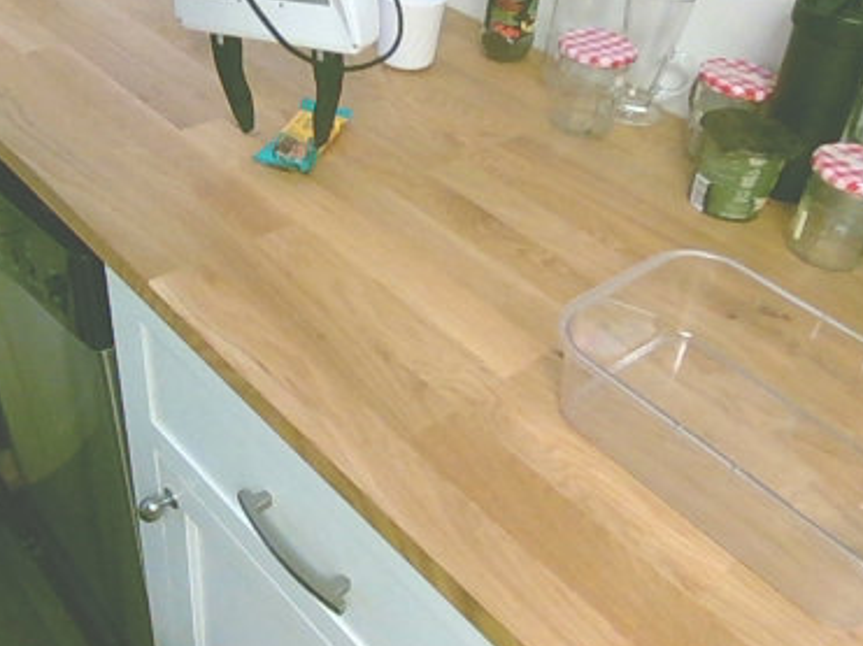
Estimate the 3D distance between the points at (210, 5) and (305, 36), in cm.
10.1
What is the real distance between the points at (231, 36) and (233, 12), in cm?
2.8
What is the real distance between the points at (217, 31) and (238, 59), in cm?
3.2
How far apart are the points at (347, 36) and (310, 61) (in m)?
0.055
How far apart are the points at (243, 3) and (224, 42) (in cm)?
5.3
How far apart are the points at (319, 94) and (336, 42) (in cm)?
5.8
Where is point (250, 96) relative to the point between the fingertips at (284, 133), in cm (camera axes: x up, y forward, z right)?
3.6, 0.5, -3.4
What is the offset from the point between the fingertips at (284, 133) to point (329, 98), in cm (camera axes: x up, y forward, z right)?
2.4, -4.7, 4.6
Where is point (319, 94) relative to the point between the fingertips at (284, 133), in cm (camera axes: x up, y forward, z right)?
2.6, -5.7, 3.9
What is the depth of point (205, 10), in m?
0.823
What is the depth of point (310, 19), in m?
0.774
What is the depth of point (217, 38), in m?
0.841
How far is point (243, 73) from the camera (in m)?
0.861
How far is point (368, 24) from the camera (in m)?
0.769
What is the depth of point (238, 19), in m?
0.810
